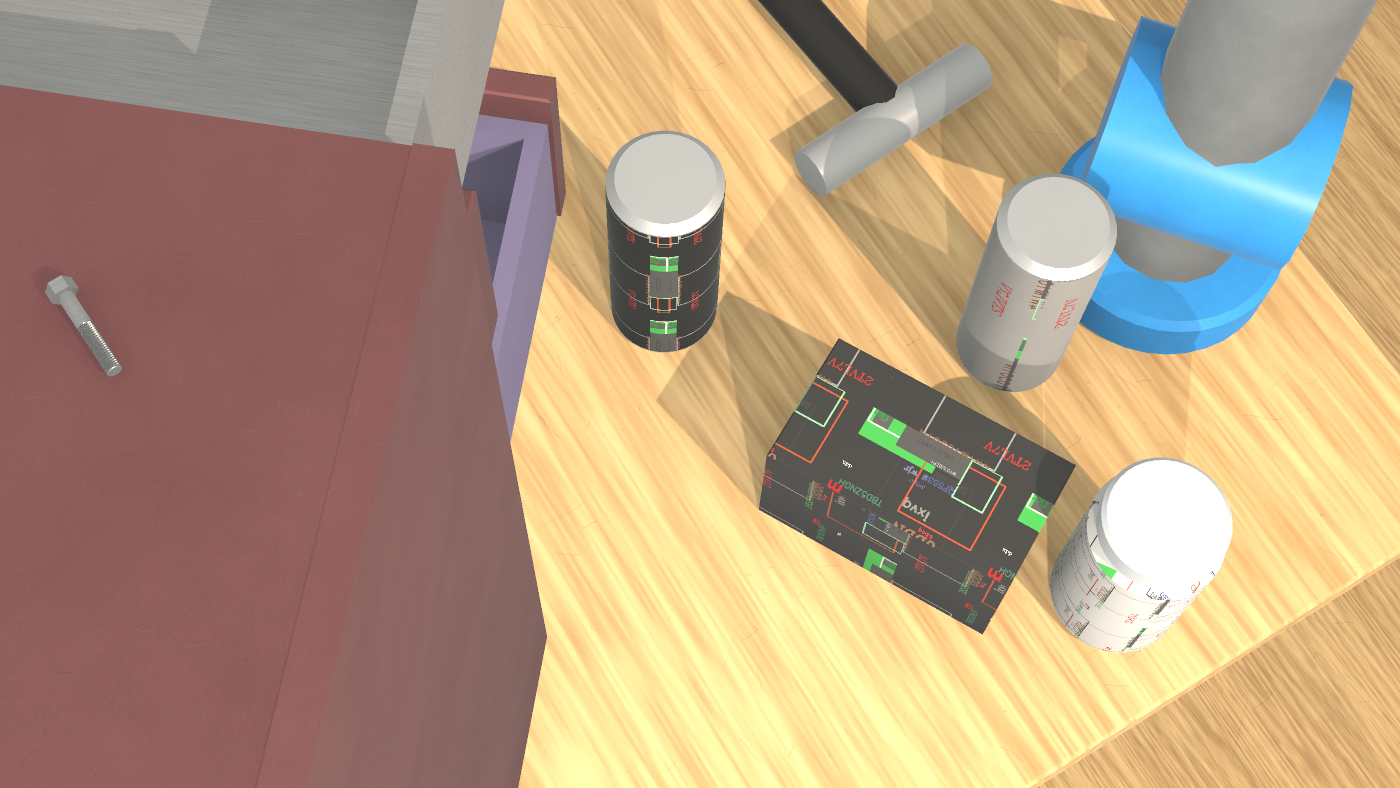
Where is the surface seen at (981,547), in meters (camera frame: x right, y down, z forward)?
(0.124, 0.067, 0.863)

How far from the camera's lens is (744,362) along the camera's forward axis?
0.98m

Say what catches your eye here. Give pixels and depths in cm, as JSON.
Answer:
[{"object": "bolt", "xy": [68, 300], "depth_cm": 47.5}, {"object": "box", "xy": [911, 485], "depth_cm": 87.4}]

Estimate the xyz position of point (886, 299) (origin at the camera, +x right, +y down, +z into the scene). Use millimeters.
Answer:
(94, -48, 993)

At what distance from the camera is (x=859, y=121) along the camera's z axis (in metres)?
1.00

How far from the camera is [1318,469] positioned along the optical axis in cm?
96.2

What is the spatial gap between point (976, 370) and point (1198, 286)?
4.54 inches

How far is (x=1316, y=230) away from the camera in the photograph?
5.747 feet

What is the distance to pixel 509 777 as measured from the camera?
0.85m

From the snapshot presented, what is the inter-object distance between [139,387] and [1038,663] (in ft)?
1.81

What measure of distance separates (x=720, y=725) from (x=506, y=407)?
20.3 cm

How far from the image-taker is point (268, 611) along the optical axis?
0.45 meters

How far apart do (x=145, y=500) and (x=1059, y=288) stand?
1.631 ft

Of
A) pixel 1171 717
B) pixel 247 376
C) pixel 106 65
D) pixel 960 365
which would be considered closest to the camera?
pixel 247 376

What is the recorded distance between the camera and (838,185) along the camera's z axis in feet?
3.30

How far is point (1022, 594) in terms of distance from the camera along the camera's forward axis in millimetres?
935

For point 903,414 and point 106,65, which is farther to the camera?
point 903,414

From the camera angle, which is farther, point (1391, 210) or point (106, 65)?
point (1391, 210)
